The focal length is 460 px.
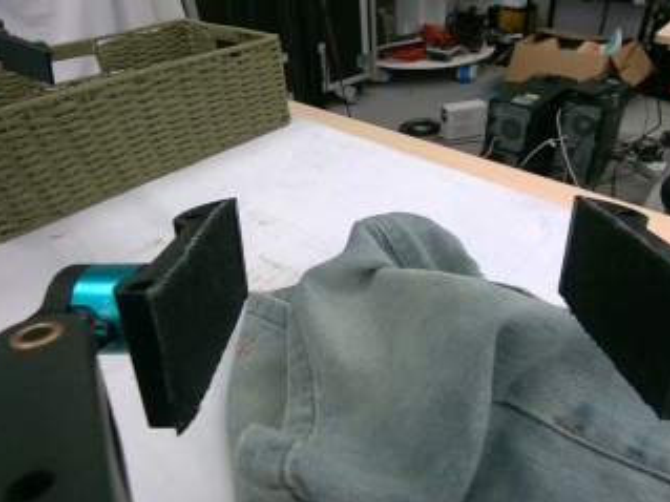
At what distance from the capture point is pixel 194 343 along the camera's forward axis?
0.086m

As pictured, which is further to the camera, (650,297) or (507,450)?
(507,450)

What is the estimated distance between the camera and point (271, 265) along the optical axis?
407 mm

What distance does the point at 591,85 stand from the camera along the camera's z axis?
1.592m

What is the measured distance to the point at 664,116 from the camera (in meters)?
2.180

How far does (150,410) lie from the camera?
0.260 feet

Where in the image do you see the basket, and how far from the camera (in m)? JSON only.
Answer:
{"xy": [122, 116], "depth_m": 0.506}

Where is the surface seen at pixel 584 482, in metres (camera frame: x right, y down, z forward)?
(0.081, 0.075, 0.141)

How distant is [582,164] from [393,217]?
164.1 cm

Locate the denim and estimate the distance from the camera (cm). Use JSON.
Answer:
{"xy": [448, 387], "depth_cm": 14.7}

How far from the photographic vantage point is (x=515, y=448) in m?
0.156

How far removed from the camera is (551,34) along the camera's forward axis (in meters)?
2.500

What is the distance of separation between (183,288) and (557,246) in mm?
378

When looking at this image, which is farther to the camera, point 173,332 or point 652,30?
point 652,30

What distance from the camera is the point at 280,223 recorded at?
460 millimetres

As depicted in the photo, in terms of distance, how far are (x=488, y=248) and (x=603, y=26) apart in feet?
9.749

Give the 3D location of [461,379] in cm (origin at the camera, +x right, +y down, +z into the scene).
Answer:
(4.0, 4.1, 14.3)

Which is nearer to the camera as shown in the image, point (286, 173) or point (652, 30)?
point (286, 173)

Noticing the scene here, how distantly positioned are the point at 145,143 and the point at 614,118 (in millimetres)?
1673
